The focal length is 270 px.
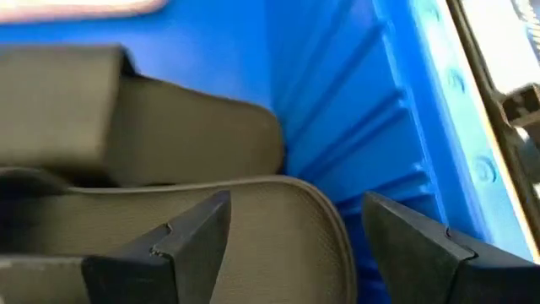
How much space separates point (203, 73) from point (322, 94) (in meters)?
0.174

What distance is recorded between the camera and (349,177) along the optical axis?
0.149 metres

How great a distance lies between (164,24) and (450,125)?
0.326 metres

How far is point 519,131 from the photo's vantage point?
14.59 inches

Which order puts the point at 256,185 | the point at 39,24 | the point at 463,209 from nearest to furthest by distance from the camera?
1. the point at 463,209
2. the point at 256,185
3. the point at 39,24

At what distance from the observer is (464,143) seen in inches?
3.50

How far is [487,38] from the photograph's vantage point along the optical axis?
444 millimetres

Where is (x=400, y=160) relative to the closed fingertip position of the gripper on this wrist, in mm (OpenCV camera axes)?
(42, -17, 2)

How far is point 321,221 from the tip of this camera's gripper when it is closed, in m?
0.036

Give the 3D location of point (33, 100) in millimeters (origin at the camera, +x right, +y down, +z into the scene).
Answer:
(-152, -35, 171)

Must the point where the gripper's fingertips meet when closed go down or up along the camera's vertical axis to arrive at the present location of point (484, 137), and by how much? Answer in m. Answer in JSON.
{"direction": "up", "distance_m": 0.025}

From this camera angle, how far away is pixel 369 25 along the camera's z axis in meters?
0.125

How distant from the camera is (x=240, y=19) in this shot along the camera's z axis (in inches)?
13.31

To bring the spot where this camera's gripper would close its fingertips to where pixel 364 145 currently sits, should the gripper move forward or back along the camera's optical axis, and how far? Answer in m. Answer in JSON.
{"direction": "forward", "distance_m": 0.027}

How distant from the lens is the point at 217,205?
0.087 meters

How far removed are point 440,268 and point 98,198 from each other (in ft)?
0.565

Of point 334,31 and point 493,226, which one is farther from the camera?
point 334,31

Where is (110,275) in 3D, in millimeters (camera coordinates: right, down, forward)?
(-23, 17, 38)

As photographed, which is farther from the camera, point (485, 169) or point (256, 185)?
point (256, 185)

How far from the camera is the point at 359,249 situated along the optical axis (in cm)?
13.8

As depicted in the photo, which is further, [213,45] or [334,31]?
[213,45]

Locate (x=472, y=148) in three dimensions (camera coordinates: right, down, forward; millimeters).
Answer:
(66, -2, 89)

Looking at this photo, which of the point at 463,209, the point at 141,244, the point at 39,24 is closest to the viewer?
the point at 141,244

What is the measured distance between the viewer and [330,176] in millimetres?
172

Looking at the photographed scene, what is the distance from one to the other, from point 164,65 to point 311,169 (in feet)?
0.682

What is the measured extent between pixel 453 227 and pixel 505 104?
15.55 inches
